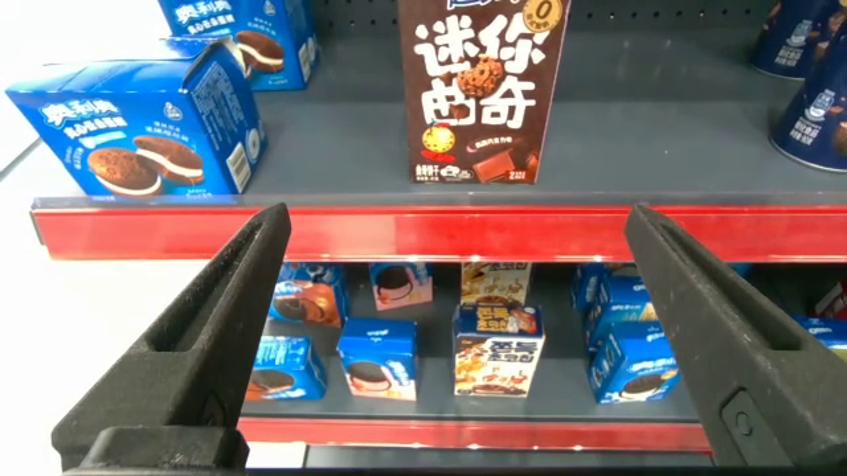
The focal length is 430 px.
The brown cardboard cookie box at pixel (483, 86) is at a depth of 25.8 centimetres.
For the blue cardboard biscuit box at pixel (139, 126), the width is 8.6 centimetres.
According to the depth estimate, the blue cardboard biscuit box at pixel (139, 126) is 25.6 centimetres from the camera.
